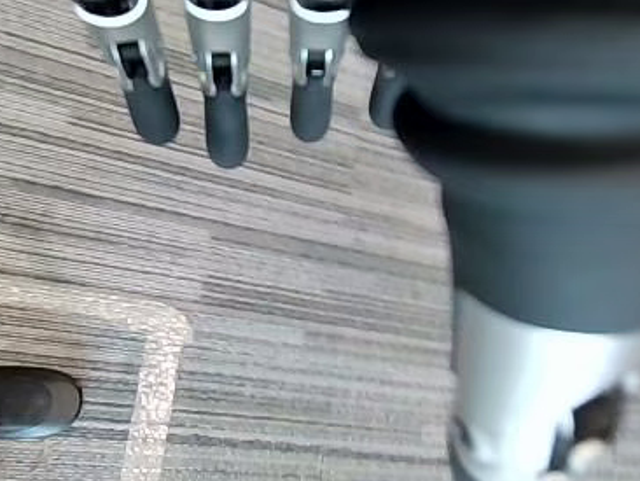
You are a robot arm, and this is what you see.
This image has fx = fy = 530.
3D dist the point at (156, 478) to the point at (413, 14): 56.7 cm
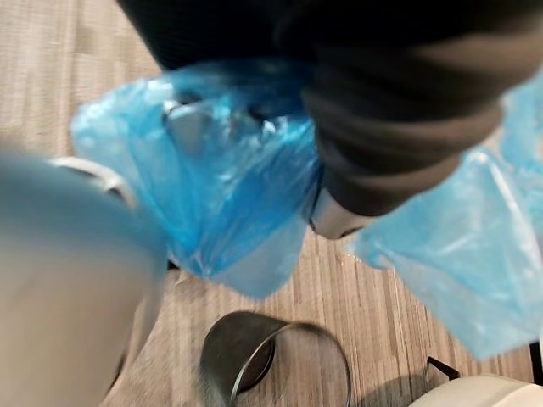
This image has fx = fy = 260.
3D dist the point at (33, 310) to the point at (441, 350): 126.2 cm
